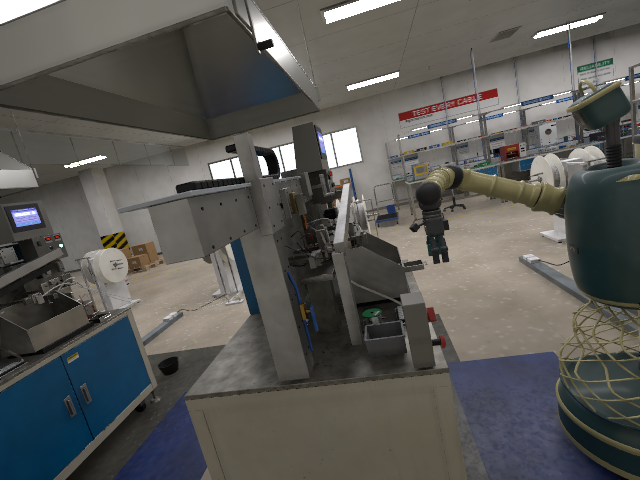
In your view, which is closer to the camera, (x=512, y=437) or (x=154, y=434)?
(x=512, y=437)

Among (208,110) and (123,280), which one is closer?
(208,110)

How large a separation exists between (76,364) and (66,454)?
44.7 cm

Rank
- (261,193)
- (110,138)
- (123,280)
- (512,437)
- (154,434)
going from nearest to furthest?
(261,193) → (512,437) → (154,434) → (123,280) → (110,138)

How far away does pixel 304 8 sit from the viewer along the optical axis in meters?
3.787

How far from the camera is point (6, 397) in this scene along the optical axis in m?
1.540

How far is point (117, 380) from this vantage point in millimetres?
2134

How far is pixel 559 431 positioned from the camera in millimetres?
1464

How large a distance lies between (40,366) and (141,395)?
2.482 ft

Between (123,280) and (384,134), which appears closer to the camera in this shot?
(123,280)

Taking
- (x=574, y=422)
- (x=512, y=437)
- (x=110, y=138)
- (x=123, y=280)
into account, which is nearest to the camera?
(x=574, y=422)

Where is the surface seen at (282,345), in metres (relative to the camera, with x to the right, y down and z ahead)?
(-0.113, 0.317, 0.999)

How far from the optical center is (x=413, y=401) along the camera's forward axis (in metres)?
0.951

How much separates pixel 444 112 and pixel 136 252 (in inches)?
360.64

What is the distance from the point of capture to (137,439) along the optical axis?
2.060 m

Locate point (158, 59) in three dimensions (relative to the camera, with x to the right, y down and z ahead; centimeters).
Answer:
(-71.4, -79.7, 146.8)

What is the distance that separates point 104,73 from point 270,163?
0.672 m

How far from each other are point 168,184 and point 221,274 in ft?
24.488

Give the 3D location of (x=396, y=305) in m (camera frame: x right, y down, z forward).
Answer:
(0.317, 0.272, 1.378)

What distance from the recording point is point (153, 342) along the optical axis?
3591 mm

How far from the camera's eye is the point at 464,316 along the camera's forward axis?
263.8 centimetres

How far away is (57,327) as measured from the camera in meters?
1.877

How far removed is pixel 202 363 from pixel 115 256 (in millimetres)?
3232
